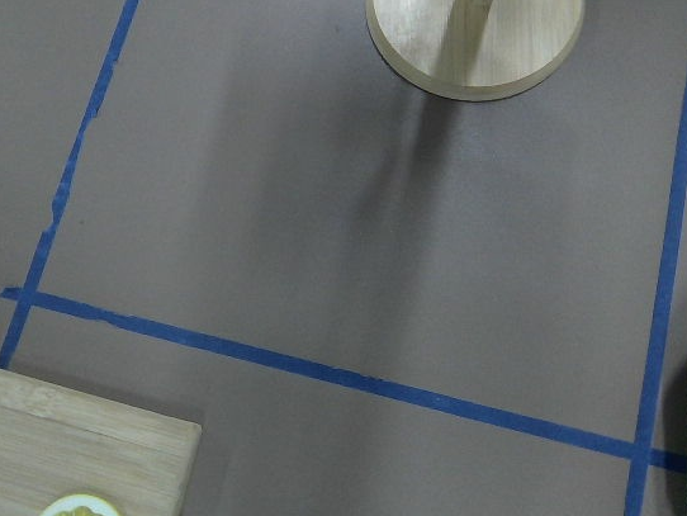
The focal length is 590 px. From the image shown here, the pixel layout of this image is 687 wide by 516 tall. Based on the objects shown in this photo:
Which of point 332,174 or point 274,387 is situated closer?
point 274,387

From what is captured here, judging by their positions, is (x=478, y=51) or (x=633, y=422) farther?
(x=478, y=51)

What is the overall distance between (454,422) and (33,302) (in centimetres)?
28.4

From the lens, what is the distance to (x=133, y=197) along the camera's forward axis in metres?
0.395

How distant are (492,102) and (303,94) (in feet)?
0.426

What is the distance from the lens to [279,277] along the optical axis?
0.383m

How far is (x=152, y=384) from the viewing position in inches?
14.66

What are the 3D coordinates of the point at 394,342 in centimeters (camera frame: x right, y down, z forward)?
(3.2, 5.4, 37.4)

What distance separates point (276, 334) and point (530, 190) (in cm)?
19.1

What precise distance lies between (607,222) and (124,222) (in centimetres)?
31.9

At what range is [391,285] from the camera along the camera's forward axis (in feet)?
1.249

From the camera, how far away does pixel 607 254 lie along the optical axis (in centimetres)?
38.1

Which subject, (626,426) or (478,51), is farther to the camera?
(478,51)

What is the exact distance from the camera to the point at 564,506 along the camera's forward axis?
356 mm

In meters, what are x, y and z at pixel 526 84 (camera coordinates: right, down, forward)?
(0.123, -0.117, 0.396)

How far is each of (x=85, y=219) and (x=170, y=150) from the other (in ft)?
0.245

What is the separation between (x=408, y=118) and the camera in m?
0.401

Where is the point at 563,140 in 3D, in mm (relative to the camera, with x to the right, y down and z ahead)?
(147, -79, 395)

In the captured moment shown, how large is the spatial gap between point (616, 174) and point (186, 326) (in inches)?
11.74

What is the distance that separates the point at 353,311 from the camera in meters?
0.378

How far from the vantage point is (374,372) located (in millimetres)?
372
